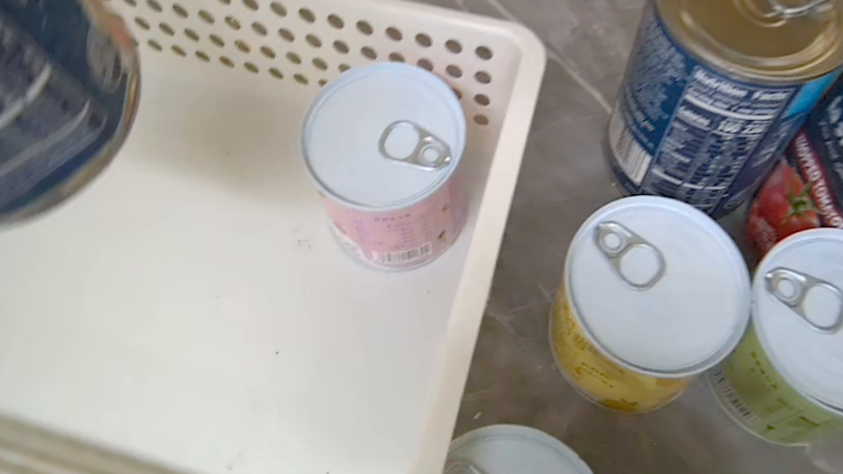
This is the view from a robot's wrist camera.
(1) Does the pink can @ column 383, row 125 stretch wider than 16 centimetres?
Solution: No.
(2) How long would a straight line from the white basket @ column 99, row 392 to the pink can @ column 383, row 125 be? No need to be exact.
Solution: Approximately 18 centimetres.
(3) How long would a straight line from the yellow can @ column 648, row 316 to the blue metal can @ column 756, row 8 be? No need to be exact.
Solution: Approximately 12 centimetres.
